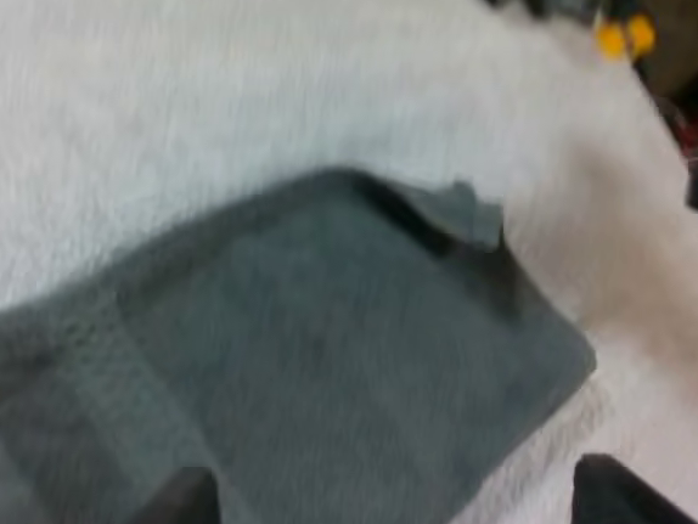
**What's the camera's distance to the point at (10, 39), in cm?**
It's roughly 26.5 centimetres from the lens.

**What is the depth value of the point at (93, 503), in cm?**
About 21.7 centimetres from the camera.

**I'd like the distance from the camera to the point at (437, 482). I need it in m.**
0.295 metres from the camera.

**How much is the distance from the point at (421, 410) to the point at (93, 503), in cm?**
Straight line: 13.7 centimetres.

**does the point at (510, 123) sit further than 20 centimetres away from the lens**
yes

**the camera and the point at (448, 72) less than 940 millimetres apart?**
yes

